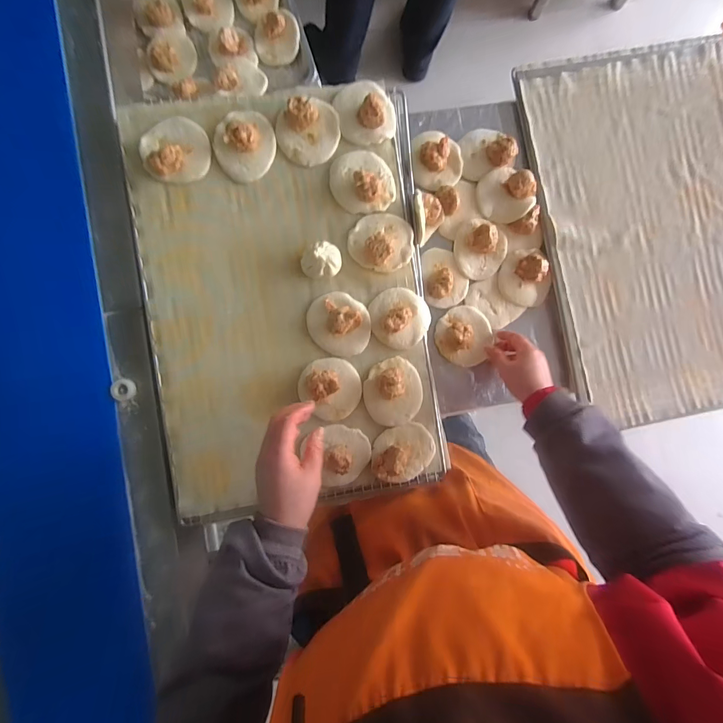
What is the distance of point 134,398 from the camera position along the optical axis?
567 mm

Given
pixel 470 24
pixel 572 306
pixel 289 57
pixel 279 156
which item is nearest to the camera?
pixel 279 156

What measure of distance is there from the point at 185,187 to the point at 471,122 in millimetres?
462

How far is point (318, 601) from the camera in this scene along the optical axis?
47.8 cm

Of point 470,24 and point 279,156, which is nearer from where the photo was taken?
point 279,156

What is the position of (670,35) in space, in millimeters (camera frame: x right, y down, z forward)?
(1114, -1176, 1318)

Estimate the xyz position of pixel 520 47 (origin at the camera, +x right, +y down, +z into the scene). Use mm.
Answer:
(606, -1198, 1406)

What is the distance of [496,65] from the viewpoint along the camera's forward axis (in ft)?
4.757

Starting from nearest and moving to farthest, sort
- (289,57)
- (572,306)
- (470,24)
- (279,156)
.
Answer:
1. (279,156)
2. (572,306)
3. (289,57)
4. (470,24)

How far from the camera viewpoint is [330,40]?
1.151 metres

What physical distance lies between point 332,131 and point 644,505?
60.0 centimetres

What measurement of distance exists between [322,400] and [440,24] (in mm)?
1229

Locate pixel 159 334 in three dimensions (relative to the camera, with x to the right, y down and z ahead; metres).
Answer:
(-0.289, -0.039, 0.550)

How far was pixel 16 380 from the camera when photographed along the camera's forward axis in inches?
24.02

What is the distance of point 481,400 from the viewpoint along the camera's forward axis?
621 mm

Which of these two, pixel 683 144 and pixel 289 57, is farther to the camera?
pixel 289 57

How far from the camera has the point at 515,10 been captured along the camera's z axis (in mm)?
1361

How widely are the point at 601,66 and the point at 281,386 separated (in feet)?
2.381

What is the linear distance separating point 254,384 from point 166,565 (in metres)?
0.286

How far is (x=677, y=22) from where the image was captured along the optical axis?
1.286 m

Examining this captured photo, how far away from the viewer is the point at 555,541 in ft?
1.498

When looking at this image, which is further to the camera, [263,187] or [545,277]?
[545,277]

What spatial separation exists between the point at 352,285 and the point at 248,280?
0.154m
